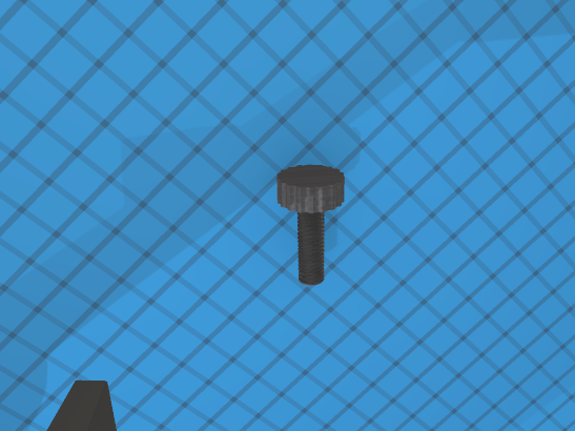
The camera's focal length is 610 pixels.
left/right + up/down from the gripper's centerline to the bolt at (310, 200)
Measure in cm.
0.9 cm left; 1.9 cm up
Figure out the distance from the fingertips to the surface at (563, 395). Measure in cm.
14.3 cm
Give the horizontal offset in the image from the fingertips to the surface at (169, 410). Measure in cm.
5.8 cm left
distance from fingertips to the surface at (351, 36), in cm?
10.0 cm
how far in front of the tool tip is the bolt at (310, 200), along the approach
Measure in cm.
5.6 cm
